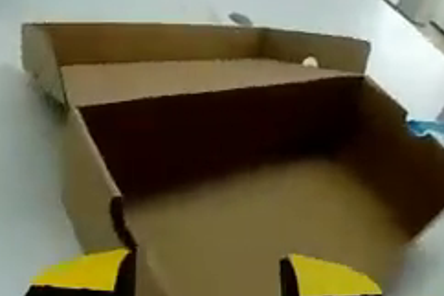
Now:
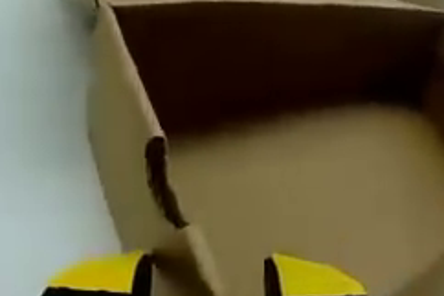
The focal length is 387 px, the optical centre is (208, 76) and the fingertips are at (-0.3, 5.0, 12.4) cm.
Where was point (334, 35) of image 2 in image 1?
[261, 108]
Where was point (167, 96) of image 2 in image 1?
[127, 170]
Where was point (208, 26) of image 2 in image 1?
[157, 110]
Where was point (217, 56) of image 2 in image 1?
[162, 134]
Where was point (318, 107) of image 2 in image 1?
[250, 169]
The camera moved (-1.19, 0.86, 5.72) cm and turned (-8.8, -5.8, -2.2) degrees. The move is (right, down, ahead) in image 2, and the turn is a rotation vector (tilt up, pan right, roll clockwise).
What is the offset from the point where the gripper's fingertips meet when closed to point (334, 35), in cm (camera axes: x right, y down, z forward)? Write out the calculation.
Match in image 1: (261, 108)
Lens distortion: too large to triangulate
Depth by eye ≈ 23.3 cm
Right of the camera ≈ 8.0 cm
Down from the camera ≈ -2.5 cm
Offset = (right, down, depth) - fingertips = (8.0, -2.5, 23.3) - (-0.3, 5.0, 12.4) = (8.3, -7.5, 10.9) cm
Between the fingers? no
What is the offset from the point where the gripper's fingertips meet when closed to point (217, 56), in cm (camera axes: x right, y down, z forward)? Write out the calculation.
Match in image 1: (162, 134)
Lens distortion: small
Corrected for the turn = (162, 134) rotated by (8.8, 5.8, 2.2) degrees = (201, 73)
Disparity in y = 73 - 56 = 17 px
Pixels from centre = 73 - 76 = -3 px
Depth = (focal length · move down - pixels from centre · move ahead) / disparity = (387 · 0.86 - (-3) · 5.72) / 17 = (332.82 - (-17.16)) / 17 = 349.98 / 17 = 20.6 cm
Right of the camera = (x - centre x) · depth / focal length = (217 - 208) · 20.6 / 387 = 0.5 cm
Down from the camera = (y - centre y) · depth / focal length = (56 - 76) · 20.6 / 387 = -1.1 cm
Offset = (right, down, depth) - fingertips = (0.5, -1.1, 20.6) - (-0.3, 5.0, 12.4) = (0.8, -6.1, 8.2) cm
Between the fingers? no
